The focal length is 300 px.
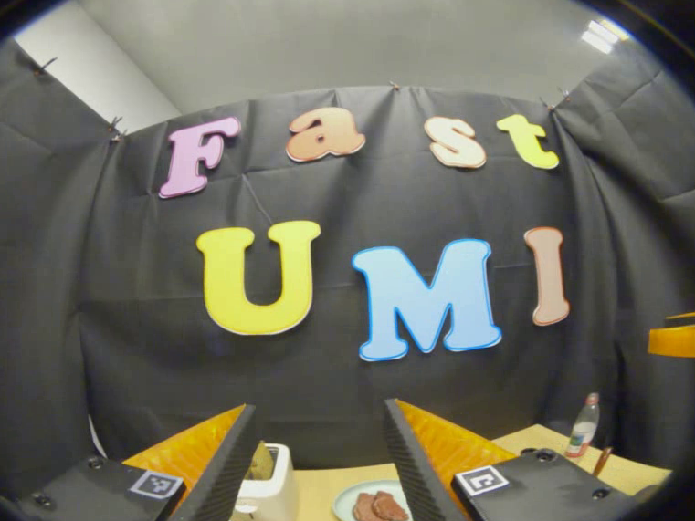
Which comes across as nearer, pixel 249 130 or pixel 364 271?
pixel 364 271

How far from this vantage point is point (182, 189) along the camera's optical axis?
2.666 feet

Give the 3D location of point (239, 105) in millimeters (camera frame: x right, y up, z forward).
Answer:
(-385, 682, 909)

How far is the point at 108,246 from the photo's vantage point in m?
0.726

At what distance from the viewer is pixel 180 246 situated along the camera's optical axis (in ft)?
2.453

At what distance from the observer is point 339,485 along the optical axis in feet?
1.788

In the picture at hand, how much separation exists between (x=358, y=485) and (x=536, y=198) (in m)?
1.039

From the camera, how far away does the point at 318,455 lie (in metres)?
0.638

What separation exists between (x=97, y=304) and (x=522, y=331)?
1.290m

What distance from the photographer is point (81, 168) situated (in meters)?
0.694

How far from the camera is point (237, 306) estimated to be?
2.316 feet

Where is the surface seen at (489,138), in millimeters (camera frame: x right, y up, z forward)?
(490, 473, 824)

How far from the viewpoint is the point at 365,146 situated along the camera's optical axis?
83.1 centimetres

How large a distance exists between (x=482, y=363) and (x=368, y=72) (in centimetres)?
230.9

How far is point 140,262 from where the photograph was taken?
72.8cm

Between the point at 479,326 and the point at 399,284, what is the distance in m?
0.254

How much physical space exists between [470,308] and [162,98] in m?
2.718

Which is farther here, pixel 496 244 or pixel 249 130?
pixel 249 130

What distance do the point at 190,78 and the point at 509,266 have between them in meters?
2.631

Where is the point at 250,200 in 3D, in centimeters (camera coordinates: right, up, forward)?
(-27.4, 20.2, 79.2)
